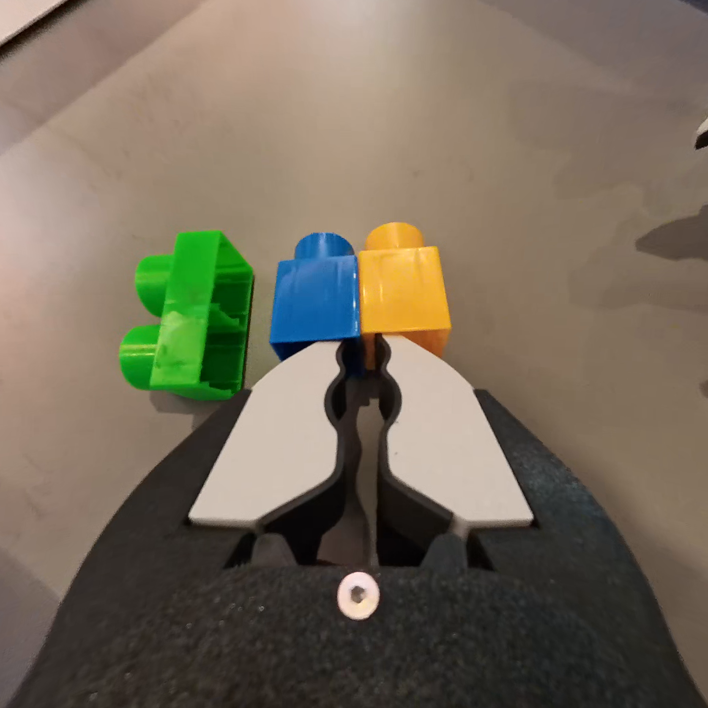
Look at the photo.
The distance from the camera to the green block seen at 191,317 is 127mm.
As the crow flies, the green block seen at 191,317 to the blue block seen at 316,300 is 47mm.
Between the spot at 533,97 and the blue block seen at 316,300, the object deeper in the scene is the spot at 533,97.
The distance between the camera and the spot at 559,234 comes out to 171mm.
The camera depth at the spot at 670,166 is 181mm.
